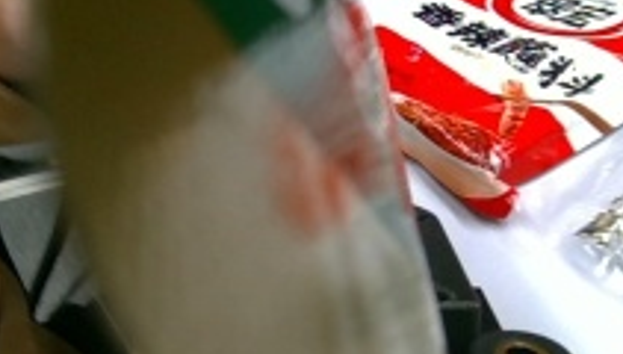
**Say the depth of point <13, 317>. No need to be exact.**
0.29m.

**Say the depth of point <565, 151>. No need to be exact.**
0.28m.

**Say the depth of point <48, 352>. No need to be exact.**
0.31m.

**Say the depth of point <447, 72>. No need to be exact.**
0.32m.

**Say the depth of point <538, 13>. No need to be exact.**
0.35m.

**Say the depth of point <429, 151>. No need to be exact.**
0.28m.

